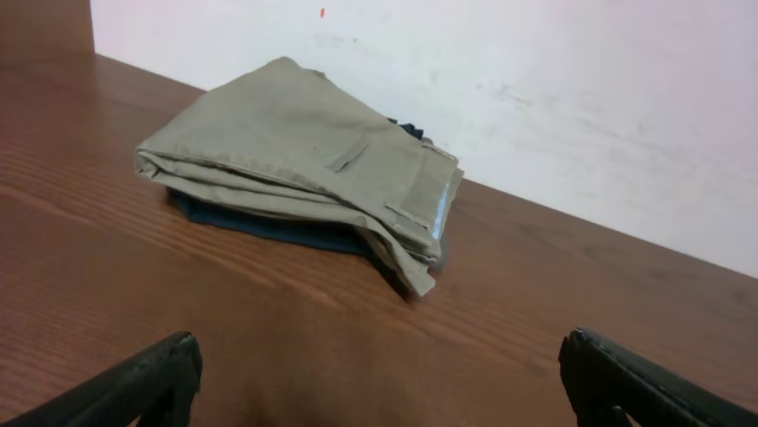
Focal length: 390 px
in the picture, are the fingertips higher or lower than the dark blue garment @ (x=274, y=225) lower
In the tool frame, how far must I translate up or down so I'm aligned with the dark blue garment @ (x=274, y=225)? down: 0.099 meters
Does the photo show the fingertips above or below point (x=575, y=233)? below
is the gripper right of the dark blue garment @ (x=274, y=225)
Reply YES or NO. YES
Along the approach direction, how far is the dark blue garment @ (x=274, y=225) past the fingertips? 0.254 meters
